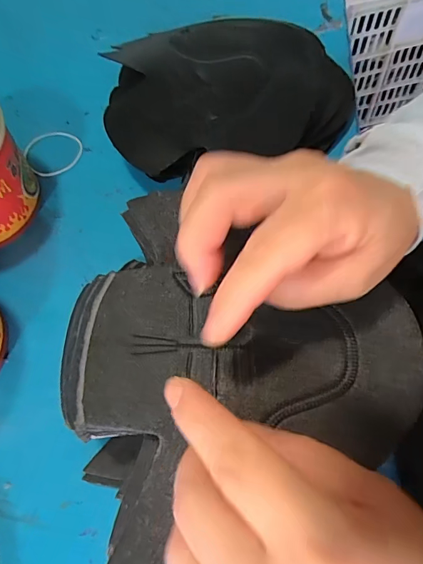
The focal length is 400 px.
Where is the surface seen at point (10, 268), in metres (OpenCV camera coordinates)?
(-0.165, -0.011, 0.327)

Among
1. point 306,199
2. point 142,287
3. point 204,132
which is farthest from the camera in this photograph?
point 204,132

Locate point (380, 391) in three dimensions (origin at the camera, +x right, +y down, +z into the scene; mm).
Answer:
(85, 56, 202)

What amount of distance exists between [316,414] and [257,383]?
33 mm

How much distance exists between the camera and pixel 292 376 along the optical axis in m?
0.21

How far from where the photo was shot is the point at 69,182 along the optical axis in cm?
35.9

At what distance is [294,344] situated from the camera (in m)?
0.21

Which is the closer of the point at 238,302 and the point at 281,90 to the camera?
the point at 238,302

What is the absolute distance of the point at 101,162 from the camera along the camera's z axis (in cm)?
36.7

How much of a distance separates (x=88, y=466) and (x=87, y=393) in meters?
0.07

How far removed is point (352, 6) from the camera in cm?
62.8

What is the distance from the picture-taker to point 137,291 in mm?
235

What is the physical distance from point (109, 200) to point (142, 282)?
0.466 feet

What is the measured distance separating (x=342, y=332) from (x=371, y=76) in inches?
29.10

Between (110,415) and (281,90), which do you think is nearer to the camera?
(110,415)

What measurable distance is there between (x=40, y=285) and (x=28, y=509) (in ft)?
0.51

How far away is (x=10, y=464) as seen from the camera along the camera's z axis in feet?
0.87

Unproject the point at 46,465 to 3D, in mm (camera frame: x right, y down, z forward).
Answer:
(-109, 121, 263)

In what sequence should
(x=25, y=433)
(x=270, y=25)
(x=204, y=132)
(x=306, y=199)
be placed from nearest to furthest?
(x=306, y=199), (x=25, y=433), (x=204, y=132), (x=270, y=25)

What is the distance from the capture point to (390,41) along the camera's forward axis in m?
0.71

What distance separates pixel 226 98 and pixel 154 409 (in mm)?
272

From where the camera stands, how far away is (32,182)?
1.103 ft

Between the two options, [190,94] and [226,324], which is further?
[190,94]
